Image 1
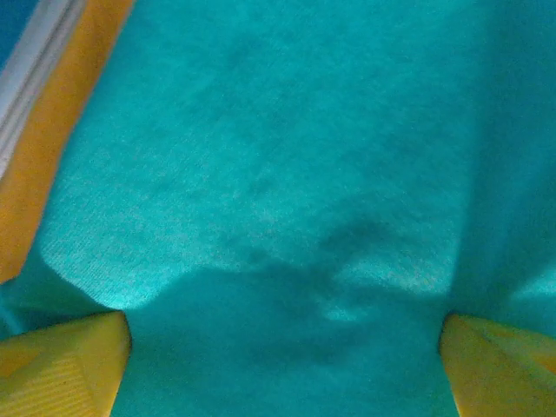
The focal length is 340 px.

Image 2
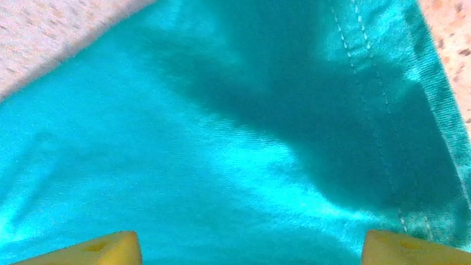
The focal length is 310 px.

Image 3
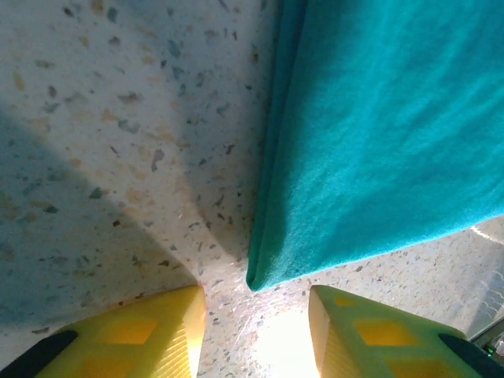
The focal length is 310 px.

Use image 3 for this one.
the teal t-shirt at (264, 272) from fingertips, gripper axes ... 0.2cm to the right, 1.0cm up and 0.2cm forward
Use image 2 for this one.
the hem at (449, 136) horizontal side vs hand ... right
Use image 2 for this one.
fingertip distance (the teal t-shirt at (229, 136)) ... 4.6cm
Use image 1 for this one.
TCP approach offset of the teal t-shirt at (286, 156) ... 1.1cm
